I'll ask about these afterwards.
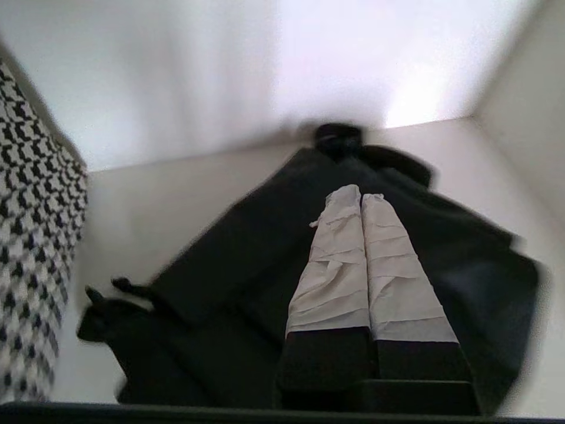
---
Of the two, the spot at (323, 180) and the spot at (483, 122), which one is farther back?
Farther: the spot at (483, 122)
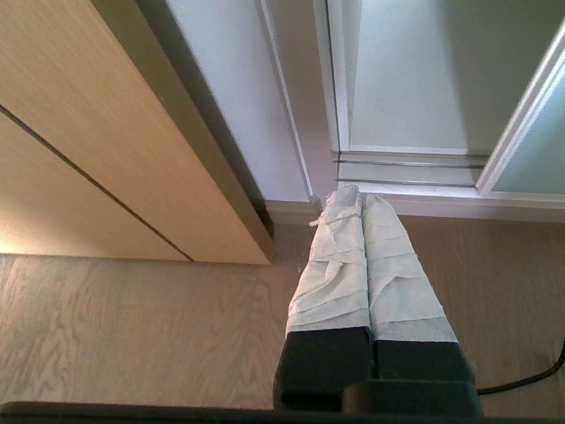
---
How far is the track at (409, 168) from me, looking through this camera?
The depth is 70.3 cm.
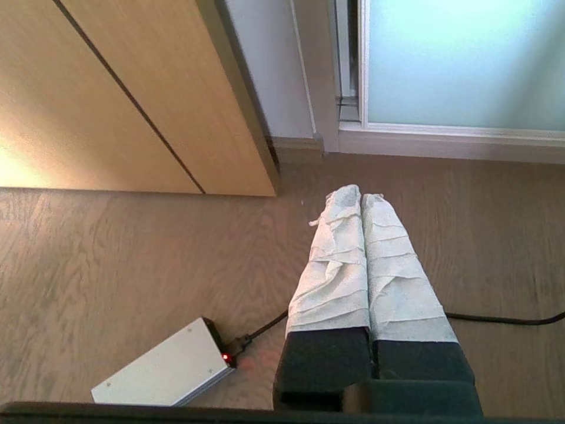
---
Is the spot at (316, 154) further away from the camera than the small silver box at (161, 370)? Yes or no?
Yes.
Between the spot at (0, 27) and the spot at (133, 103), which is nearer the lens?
That's the spot at (0, 27).
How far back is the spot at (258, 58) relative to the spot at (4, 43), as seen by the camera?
10.4 cm more distance.
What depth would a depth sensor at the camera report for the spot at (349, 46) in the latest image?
Maybe 69.2 cm.
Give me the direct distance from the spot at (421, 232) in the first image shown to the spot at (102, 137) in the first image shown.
They're about 37.9 cm apart.
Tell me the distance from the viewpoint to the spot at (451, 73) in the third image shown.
62.0 cm, roughly.
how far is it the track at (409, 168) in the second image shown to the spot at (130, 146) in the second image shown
49.5 cm
